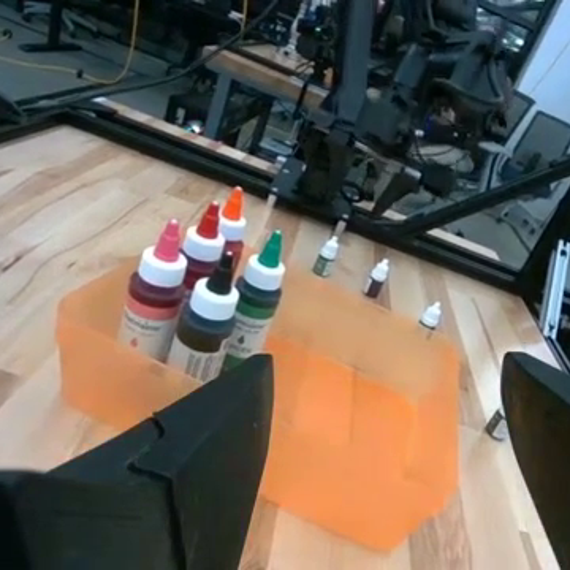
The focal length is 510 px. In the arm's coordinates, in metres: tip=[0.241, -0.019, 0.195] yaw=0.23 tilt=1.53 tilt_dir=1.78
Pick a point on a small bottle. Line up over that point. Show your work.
Small bottle: pixel (258, 285)
Where the gripper would land: below the picture
Error right in the picture ≈ -0.038 m
Error up in the picture ≈ 0.251 m
Picture right, in the arm's axes = (cos(yaw), sin(yaw)) = (cos(0.23), sin(0.23)) = (0.974, 0.228)
Picture up, in the arm's axes = (-sin(yaw), cos(yaw)) = (-0.228, 0.974)
Move = error right · picture right + error up · picture up = -0.038 · (0.974, 0.228) + 0.251 · (-0.228, 0.974) = (-0.094, 0.236) m
New position = tip + move = (0.241, -0.019) + (-0.094, 0.236) = (0.147, 0.217) m
Length of the move = √((-0.094)² + 0.236²) = 0.254 m
Lined up before moving (within 0.02 m)? 0.254 ≥ 0.02, so no
